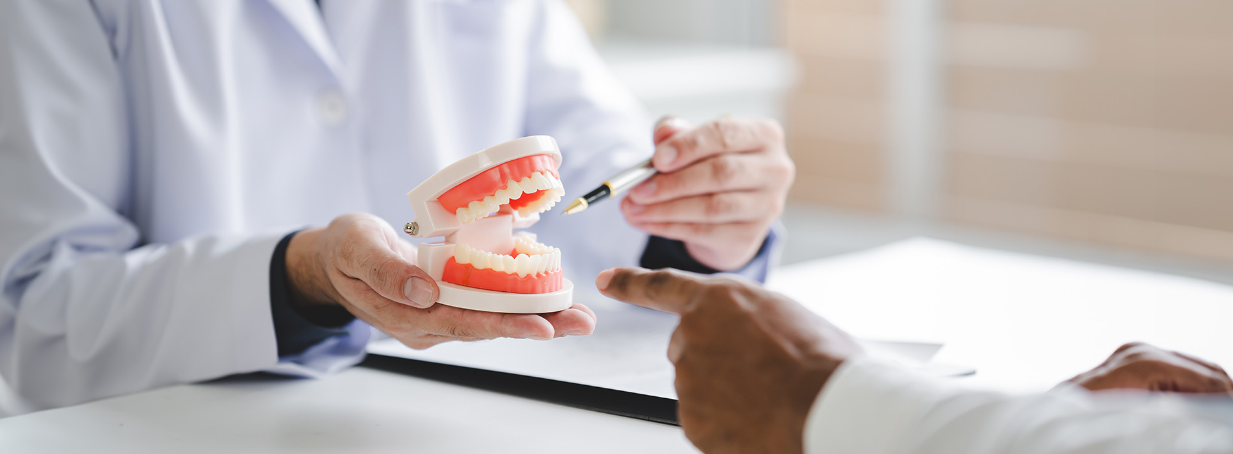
Seen from the camera, the black clipboard at x=535, y=388 lies at a depth of 28.7 inches.
Measured end to end, the white plastic base at x=505, y=299 is approximately 2.6 inches.
